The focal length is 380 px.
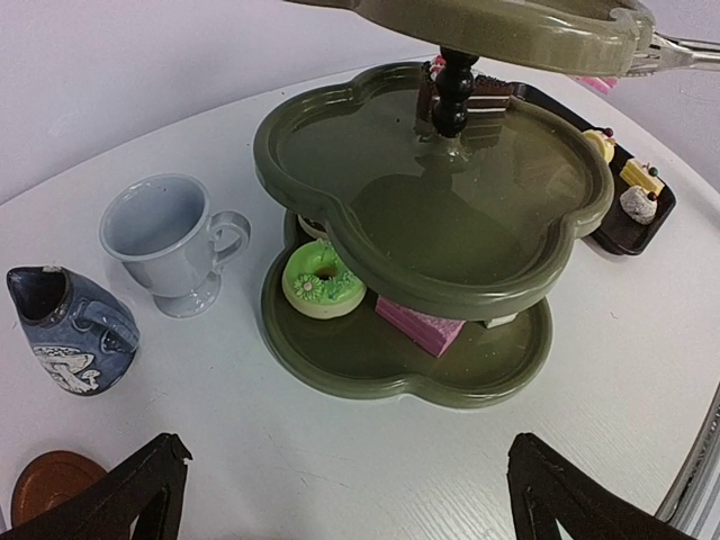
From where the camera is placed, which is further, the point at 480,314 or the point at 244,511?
the point at 244,511

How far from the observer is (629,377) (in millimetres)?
282

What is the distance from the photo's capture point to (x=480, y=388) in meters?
0.268

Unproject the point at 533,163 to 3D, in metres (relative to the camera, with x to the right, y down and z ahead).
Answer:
(0.128, -0.069, 0.237)

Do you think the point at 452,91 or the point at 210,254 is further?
the point at 210,254

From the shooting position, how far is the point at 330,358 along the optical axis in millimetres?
283

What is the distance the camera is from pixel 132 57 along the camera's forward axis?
1.299ft

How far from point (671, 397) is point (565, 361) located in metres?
0.135

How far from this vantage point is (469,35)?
0.095m

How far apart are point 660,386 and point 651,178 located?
0.317 metres

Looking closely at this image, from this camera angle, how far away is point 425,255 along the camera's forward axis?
187mm

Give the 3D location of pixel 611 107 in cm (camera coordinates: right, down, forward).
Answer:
(55.8, -33.2, 63.5)

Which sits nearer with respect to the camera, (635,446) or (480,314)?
(480,314)

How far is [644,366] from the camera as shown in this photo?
288 millimetres

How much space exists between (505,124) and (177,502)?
0.982ft

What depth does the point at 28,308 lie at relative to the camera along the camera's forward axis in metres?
0.220

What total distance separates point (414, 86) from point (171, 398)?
0.320 meters

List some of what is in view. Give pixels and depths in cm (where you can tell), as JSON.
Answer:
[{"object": "green doughnut", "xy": [324, 278], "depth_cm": 31.4}, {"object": "pink slice", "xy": [417, 323]}]
